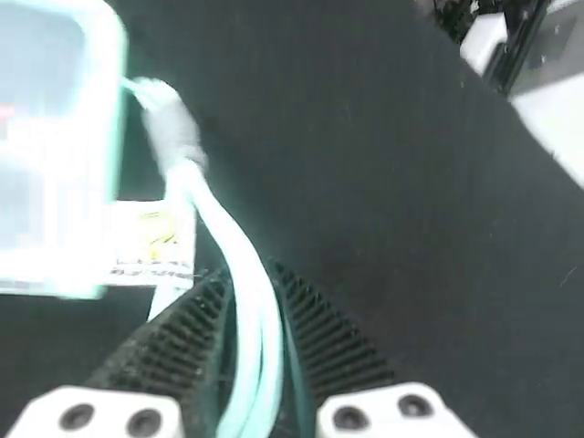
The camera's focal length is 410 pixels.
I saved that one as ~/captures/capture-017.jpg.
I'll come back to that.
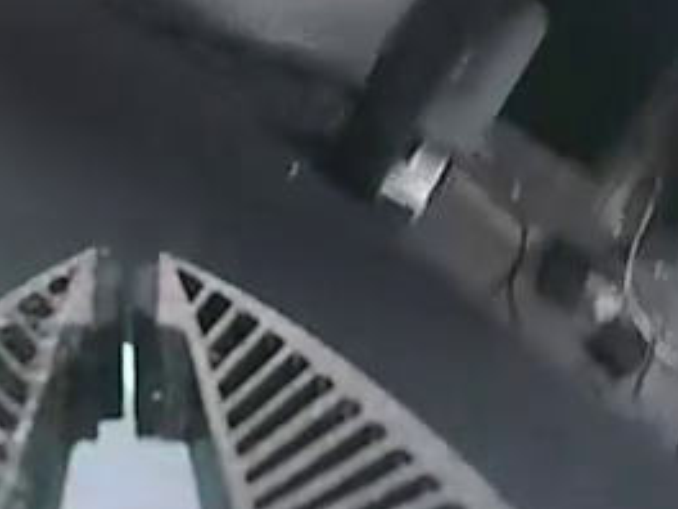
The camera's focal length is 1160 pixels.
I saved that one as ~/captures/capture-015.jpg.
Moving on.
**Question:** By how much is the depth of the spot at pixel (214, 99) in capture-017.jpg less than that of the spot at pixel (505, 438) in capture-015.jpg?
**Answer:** 26.7 cm

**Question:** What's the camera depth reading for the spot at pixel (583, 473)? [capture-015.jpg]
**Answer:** about 46.9 cm

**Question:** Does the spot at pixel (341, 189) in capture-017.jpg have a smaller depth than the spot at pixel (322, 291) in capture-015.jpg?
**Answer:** yes

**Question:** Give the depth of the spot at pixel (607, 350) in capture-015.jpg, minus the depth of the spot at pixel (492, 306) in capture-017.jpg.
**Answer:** 121.7 cm

